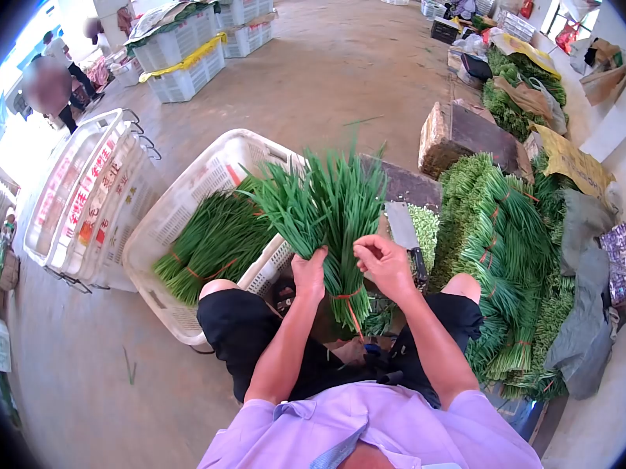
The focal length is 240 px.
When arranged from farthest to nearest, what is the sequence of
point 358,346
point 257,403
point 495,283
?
point 495,283 → point 358,346 → point 257,403

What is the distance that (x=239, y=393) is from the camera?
0.436 metres

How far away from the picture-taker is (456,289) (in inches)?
21.19

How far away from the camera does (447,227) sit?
3.133 feet

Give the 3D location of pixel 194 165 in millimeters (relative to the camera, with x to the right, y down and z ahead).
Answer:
(-431, -248, 771)

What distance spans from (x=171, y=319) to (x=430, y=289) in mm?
946

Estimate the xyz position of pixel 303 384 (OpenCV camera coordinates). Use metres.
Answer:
(-0.027, 0.345, 0.474)

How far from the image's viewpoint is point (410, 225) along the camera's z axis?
746mm

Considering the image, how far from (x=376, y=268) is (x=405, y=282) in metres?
0.058

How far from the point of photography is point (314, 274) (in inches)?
19.34

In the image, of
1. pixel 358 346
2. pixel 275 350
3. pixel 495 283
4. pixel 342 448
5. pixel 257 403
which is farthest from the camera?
pixel 495 283

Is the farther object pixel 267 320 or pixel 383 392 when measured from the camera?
pixel 267 320

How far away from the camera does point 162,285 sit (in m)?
0.741

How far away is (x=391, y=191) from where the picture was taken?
81.1 cm

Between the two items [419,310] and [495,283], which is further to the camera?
[495,283]

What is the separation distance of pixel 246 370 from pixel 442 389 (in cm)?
39.9

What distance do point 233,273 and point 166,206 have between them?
0.363 m

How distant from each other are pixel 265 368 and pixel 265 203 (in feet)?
1.052

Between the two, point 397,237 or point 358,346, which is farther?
point 397,237

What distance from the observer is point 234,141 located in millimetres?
870

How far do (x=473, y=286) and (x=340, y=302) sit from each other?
14.11 inches

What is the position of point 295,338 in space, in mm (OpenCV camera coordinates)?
(-37, 203, 439)

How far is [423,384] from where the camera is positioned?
0.439 metres
